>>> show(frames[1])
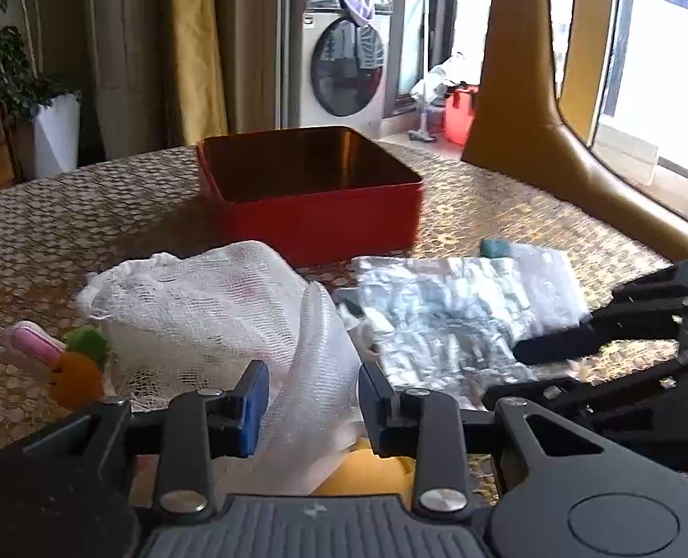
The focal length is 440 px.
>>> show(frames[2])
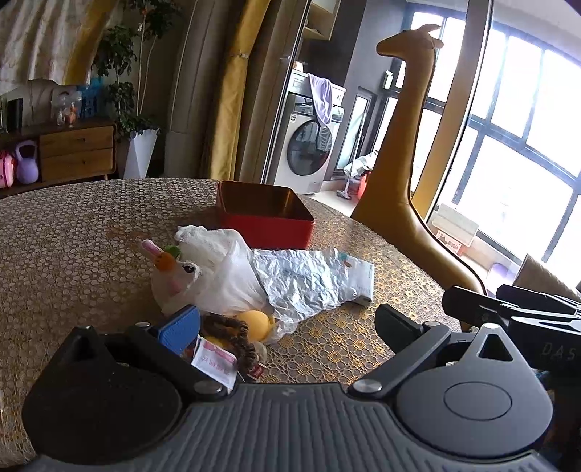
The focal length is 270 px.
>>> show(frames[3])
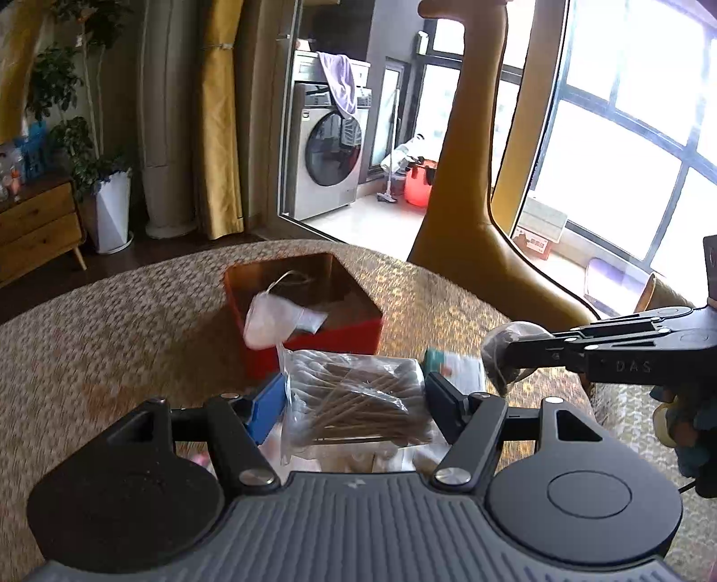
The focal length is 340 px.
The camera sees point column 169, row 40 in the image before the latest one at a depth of 130.8 cm.
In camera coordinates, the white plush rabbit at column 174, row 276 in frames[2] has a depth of 28.4 cm.
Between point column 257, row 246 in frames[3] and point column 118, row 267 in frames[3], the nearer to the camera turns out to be point column 257, row 246 in frames[3].
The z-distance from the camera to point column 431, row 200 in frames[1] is 49.9 cm.
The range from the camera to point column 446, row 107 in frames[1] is 232.3 cm.
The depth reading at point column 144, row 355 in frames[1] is 14.3 cm.
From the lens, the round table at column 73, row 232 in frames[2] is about 40.6 cm away.
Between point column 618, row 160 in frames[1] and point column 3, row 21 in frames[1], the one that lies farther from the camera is point column 618, row 160 in frames[1].
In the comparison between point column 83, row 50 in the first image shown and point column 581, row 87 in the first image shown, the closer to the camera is point column 581, row 87 in the first image shown.
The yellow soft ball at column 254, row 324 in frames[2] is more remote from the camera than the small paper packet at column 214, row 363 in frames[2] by 6.7 cm.
